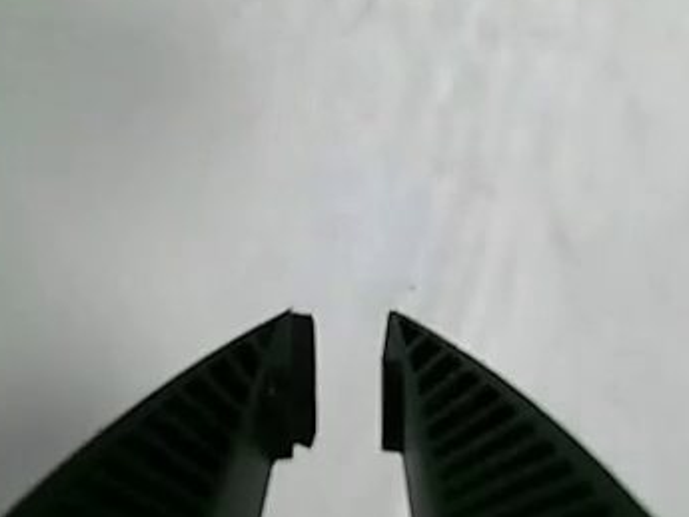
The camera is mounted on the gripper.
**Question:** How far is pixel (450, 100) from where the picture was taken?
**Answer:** 0.194 m.

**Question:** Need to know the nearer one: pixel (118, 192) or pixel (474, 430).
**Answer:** Pixel (474, 430).

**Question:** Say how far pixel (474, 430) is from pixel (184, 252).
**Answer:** 0.115 m.

